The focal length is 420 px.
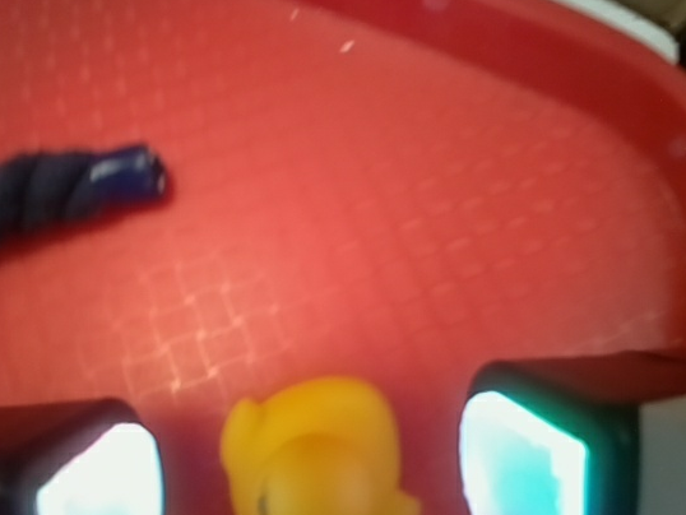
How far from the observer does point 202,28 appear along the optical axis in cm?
11.4

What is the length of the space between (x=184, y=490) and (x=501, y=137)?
4.35 inches

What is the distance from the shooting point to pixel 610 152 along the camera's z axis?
0.373 ft

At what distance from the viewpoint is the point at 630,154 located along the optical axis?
0.11 m

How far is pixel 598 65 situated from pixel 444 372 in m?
0.09

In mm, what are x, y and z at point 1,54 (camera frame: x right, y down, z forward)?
(-96, -58, 107)

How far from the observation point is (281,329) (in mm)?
89

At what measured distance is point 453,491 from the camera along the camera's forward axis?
8.3 cm

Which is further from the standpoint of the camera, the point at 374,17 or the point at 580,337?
the point at 374,17

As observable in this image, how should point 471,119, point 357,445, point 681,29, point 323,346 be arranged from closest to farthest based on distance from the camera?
1. point 357,445
2. point 323,346
3. point 471,119
4. point 681,29

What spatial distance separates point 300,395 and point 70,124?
8.9cm

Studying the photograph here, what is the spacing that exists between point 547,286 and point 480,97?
53mm

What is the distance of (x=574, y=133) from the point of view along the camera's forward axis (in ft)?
0.38

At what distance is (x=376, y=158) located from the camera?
105 millimetres

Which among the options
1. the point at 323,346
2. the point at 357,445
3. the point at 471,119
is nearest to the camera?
the point at 357,445

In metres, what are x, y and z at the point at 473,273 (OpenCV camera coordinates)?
(0.030, 0.004, 0.098)

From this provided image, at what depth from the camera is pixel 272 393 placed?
8.4 centimetres

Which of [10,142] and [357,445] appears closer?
[357,445]

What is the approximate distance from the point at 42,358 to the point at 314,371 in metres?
0.06

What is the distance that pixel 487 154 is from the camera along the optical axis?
0.11 m

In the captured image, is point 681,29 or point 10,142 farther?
point 681,29

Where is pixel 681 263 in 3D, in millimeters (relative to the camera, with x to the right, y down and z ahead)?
(86, 1, 105)

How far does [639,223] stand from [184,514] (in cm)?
12.5
